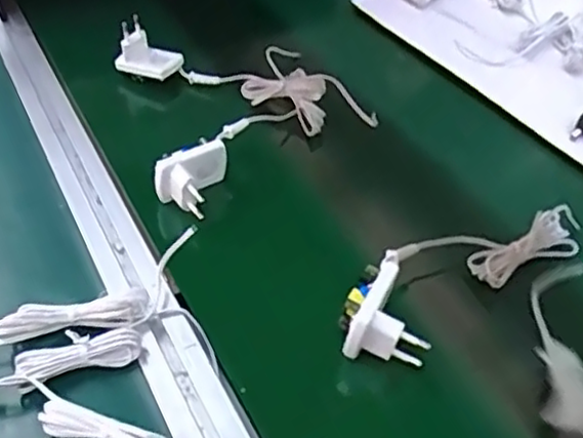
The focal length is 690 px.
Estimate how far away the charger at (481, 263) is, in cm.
47.1
